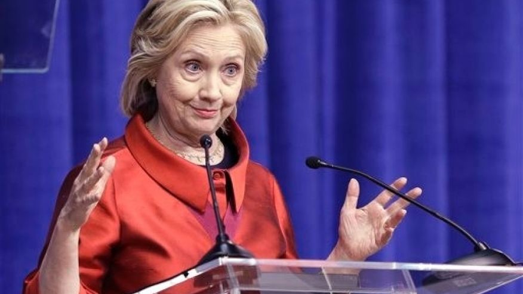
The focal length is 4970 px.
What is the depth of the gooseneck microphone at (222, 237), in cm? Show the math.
Opposite edges: (205, 134), (224, 257)
Actual size across the line of sight ~ 18.1 cm
Apparent size = sqrt((224 - 205)**2 + (257 - 134)**2) = 124 px
Depth = focal length * actual size / apparent size = 4970 * 18.1 / 124 = 725.5 cm
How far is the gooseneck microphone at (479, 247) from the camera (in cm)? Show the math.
Opposite edges: (308, 156), (489, 264)
Actual size across the line of sight ~ 32.0 cm
Apparent size = sqrt((489 - 308)**2 + (264 - 156)**2) = 211 px
Depth = focal length * actual size / apparent size = 4970 * 32.0 / 211 = 753.7 cm
